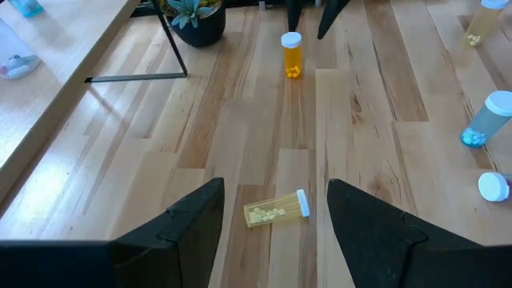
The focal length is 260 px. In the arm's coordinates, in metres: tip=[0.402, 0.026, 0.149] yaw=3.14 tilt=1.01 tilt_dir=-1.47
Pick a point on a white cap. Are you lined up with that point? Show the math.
White cap: pixel (493, 186)
Spot straight below the gripper: (298, 273)
Error right in the picture ~ 0.188 m
Error up in the picture ~ 0.063 m
Picture right, in the arm's axes = (cos(yaw), sin(yaw)) = (cos(3.14), sin(3.14)) = (-1.000, 0.002)
Picture up, in the arm's axes = (-sin(yaw), cos(yaw)) = (-0.002, -1.000)
Move = error right * picture right + error up * picture up = 0.188 * (-1.000, 0.002) + 0.063 * (-0.002, -1.000) = (-0.188, -0.063) m
New position = tip + move = (0.402, 0.026) + (-0.188, -0.063) = (0.214, -0.037) m
Length of the move = sqrt((-0.188)**2 + (-0.063)**2) = 0.198 m
Lined up (within 0.02 m)? 0.198 >= 0.02, so no
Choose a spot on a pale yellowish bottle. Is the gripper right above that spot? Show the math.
Pale yellowish bottle: pixel (286, 207)
Spot straight below the gripper: (298, 273)
Error right in the picture ~ -0.006 m
Error up in the picture ~ 0.064 m
Picture right, in the arm's axes = (cos(yaw), sin(yaw)) = (cos(3.14), sin(3.14)) = (-1.000, 0.002)
Picture up, in the arm's axes = (-sin(yaw), cos(yaw)) = (-0.002, -1.000)
Move = error right * picture right + error up * picture up = -0.006 * (-1.000, 0.002) + 0.064 * (-0.002, -1.000) = (0.006, -0.064) m
New position = tip + move = (0.402, 0.026) + (0.006, -0.064) = (0.408, -0.038) m
Length of the move = sqrt(0.006**2 + (-0.064)**2) = 0.064 m
Lined up (within 0.02 m)? 0.064 >= 0.02, so no
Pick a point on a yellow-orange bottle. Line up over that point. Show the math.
Yellow-orange bottle: pixel (290, 38)
Spot straight below the gripper: (298, 273)
Error right in the picture ~ 0.019 m (measured parallel to the ground, though from here the point appears left of the landing spot)
Error up in the picture ~ 0.270 m
Picture right, in the arm's axes = (cos(yaw), sin(yaw)) = (cos(3.14), sin(3.14)) = (-1.000, 0.002)
Picture up, in the arm's axes = (-sin(yaw), cos(yaw)) = (-0.002, -1.000)
Move = error right * picture right + error up * picture up = 0.019 * (-1.000, 0.002) + 0.270 * (-0.002, -1.000) = (-0.020, -0.270) m
New position = tip + move = (0.402, 0.026) + (-0.020, -0.270) = (0.382, -0.244) m
Length of the move = sqrt((-0.020)**2 + (-0.270)**2) = 0.271 m
Lined up already (within 0.02 m)? 0.271 >= 0.02, so no
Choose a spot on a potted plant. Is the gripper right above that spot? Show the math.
Potted plant: pixel (196, 16)
Spot straight below the gripper: (298, 273)
Error right in the picture ~ -0.120 m
Error up in the picture ~ 0.349 m
Picture right, in the arm's axes = (cos(yaw), sin(yaw)) = (cos(3.14), sin(3.14)) = (-1.000, 0.002)
Picture up, in the arm's axes = (-sin(yaw), cos(yaw)) = (-0.002, -1.000)
Move = error right * picture right + error up * picture up = -0.120 * (-1.000, 0.002) + 0.349 * (-0.002, -1.000) = (0.119, -0.349) m
New position = tip + move = (0.402, 0.026) + (0.119, -0.349) = (0.521, -0.323) m
Length of the move = sqrt(0.119**2 + (-0.349)**2) = 0.369 m
Lined up (within 0.02 m)? 0.369 >= 0.02, so no
